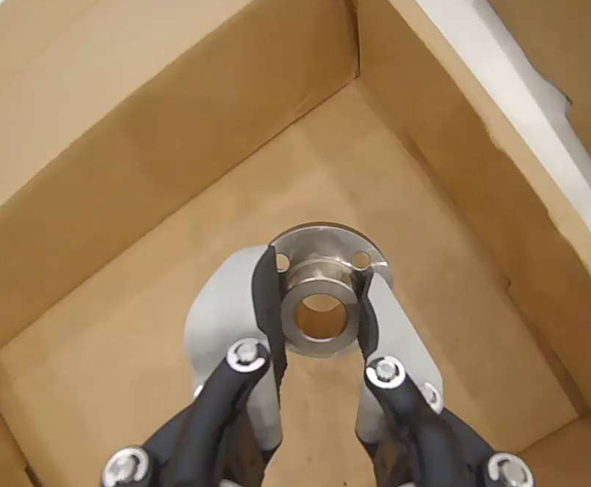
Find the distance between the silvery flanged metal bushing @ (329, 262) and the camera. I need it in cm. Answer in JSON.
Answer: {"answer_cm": 12.6}
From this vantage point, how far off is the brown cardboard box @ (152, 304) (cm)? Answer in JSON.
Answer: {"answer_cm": 20.2}
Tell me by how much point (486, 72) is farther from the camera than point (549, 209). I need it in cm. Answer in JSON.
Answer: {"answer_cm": 7.4}
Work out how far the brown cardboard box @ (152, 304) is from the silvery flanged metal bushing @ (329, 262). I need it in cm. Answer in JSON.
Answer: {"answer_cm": 12.3}
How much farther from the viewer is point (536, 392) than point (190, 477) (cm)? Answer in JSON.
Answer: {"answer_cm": 9.2}
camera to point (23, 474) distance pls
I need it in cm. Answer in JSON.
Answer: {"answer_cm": 20.2}
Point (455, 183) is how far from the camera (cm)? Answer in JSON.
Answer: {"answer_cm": 15.6}
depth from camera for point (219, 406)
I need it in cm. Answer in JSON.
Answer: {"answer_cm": 7.3}
